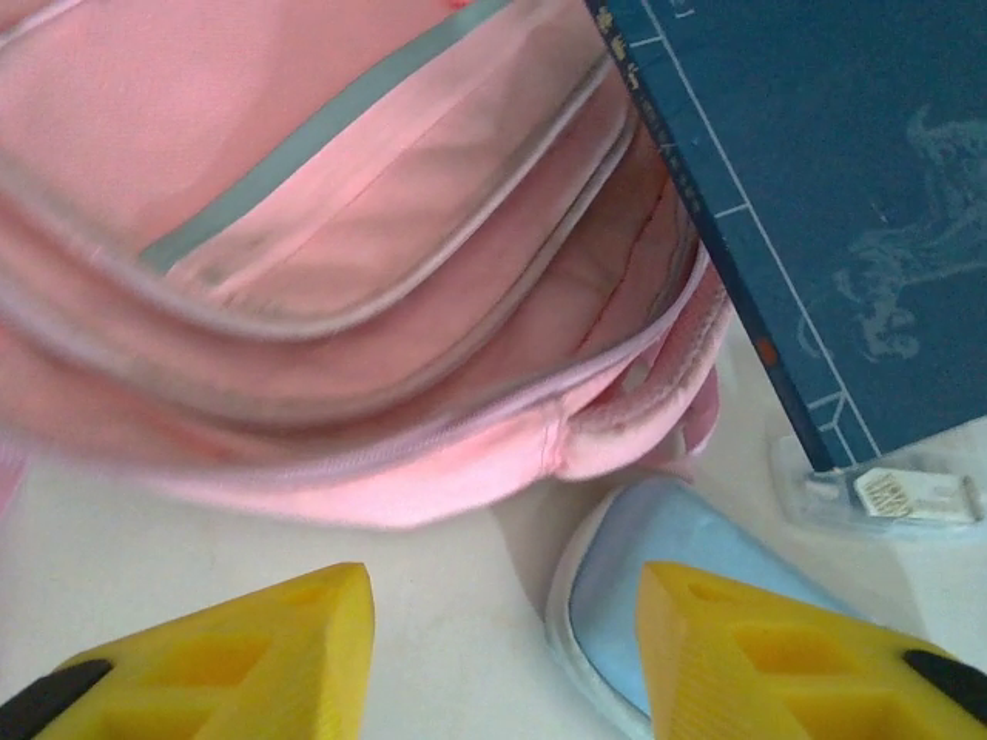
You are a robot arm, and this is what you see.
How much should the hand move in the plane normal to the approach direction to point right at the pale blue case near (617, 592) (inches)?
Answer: 1.5 right / 3.3 down
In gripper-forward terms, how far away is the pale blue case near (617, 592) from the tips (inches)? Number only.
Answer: 3.2
